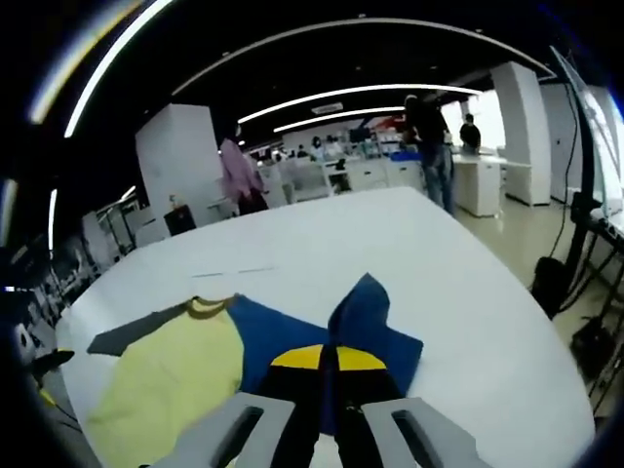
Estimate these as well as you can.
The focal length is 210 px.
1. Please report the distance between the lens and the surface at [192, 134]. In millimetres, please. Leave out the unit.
2340
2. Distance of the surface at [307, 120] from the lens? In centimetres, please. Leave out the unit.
523.9
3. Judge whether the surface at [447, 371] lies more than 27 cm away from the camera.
no
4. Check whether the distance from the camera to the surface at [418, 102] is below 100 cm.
no
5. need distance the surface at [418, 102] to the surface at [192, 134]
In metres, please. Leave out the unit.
3.125
